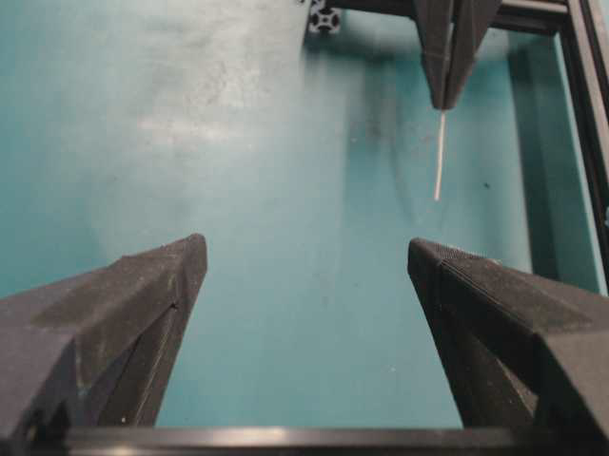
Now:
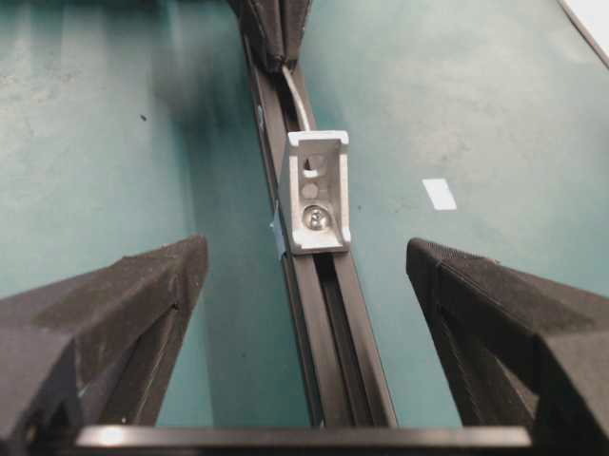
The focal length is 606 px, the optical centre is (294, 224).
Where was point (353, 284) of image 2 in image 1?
out of view
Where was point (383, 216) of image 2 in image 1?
out of view
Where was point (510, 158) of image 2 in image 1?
out of view
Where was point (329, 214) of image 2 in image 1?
out of view
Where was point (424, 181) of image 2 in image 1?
out of view
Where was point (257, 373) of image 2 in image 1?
hidden
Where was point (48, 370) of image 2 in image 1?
on the gripper
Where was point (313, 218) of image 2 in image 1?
out of view
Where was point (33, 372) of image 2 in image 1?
on the gripper
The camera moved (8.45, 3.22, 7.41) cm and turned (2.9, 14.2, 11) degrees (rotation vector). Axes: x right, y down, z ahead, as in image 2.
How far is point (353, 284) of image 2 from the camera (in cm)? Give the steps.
Same point in image 1: out of view, so can't triangulate
Estimated depth: about 18.4 cm
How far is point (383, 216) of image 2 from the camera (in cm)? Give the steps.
Same point in image 1: out of view, so can't triangulate
Estimated depth: about 25.2 cm
